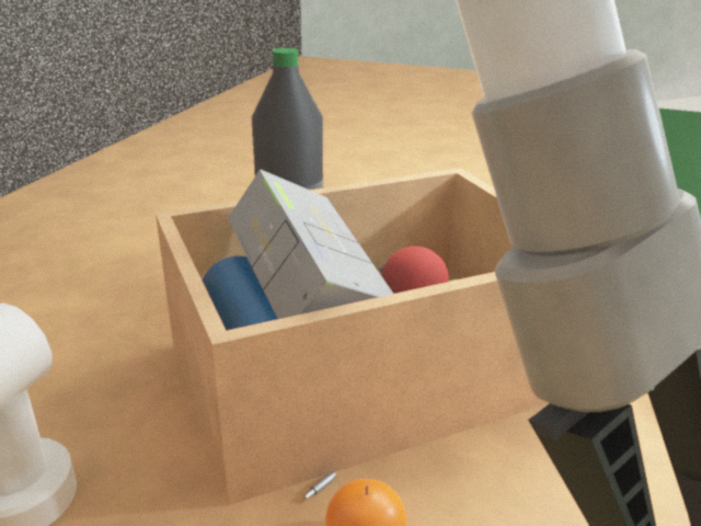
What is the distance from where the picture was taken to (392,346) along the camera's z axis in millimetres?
569

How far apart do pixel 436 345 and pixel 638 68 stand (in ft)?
1.278

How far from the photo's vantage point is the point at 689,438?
11.96 inches

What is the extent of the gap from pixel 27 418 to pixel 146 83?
1.134 m

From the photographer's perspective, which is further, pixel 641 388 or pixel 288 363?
pixel 288 363

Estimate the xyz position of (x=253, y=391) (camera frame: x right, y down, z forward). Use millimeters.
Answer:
(-78, 103, 529)

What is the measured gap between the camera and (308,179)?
0.811 meters

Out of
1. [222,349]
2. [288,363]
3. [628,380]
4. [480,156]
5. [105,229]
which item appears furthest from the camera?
[480,156]

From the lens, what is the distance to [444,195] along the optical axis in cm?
83.1

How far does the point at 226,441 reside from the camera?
1.771 ft

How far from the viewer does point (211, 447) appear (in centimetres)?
61.2

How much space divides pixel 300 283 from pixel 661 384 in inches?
12.26

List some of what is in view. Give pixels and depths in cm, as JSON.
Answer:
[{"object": "plug", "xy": [320, 484], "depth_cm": 58.5}, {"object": "box", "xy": [301, 249], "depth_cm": 56.2}]

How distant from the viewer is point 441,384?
24.24 inches

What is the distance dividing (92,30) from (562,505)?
1.219m

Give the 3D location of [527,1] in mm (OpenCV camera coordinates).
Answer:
(60, -88, 223)

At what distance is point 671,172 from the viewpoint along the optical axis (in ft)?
0.802

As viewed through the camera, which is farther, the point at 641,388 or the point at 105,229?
the point at 105,229
